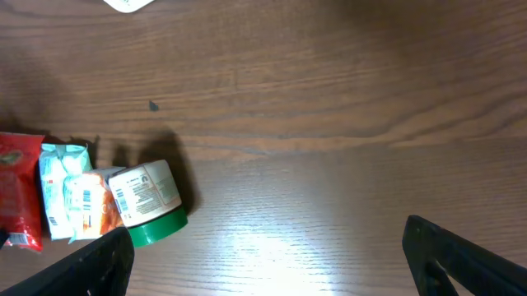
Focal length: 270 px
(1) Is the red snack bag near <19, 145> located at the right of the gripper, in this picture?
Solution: no
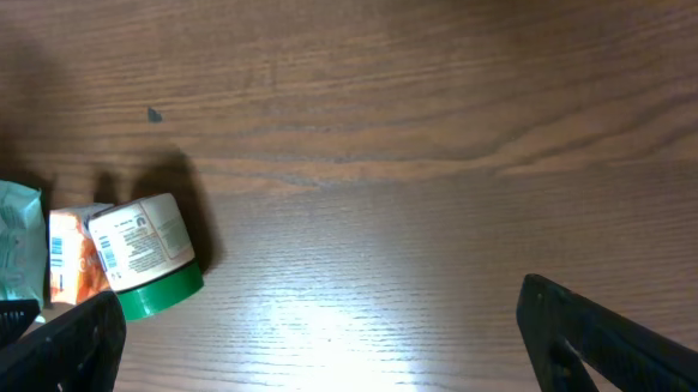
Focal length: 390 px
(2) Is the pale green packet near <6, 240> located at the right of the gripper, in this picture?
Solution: no
